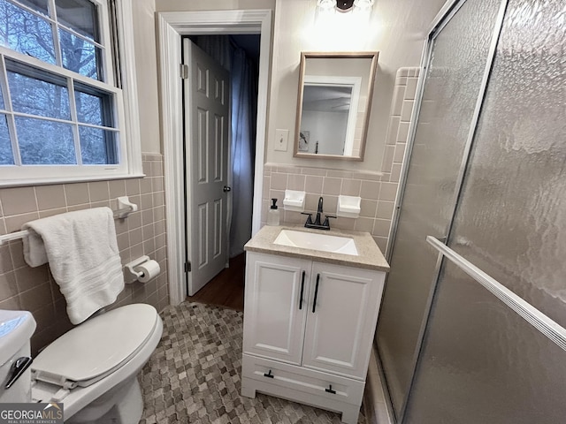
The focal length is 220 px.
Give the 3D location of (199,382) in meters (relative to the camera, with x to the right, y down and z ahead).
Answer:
(-0.47, 0.96, 1.25)

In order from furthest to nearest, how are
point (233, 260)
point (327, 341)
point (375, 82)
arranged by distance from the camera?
point (233, 260), point (375, 82), point (327, 341)

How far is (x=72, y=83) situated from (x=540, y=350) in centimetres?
183

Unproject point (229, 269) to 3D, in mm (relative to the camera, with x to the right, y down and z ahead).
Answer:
(-608, 658, 2518)

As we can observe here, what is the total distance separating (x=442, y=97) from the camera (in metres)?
1.00

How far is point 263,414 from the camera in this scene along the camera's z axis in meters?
1.11

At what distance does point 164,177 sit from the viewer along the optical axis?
1.60 meters

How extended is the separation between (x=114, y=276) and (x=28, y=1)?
3.93 ft

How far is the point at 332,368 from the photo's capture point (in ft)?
3.51

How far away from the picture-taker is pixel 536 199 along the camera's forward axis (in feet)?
1.65

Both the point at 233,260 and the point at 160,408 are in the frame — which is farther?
the point at 233,260

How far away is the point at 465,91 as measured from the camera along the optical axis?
833 millimetres

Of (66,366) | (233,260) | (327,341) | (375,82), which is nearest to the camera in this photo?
(66,366)

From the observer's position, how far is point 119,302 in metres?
1.38

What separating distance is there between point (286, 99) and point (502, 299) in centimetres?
133

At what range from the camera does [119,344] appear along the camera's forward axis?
2.97 ft

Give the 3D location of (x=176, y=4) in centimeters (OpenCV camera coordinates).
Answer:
(-66, -128, 137)

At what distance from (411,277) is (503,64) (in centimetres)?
89

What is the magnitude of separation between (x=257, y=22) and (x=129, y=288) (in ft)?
6.06

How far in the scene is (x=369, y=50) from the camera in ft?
4.02

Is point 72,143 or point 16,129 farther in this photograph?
point 72,143

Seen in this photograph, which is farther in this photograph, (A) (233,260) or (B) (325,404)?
(A) (233,260)

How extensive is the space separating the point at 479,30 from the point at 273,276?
4.04ft
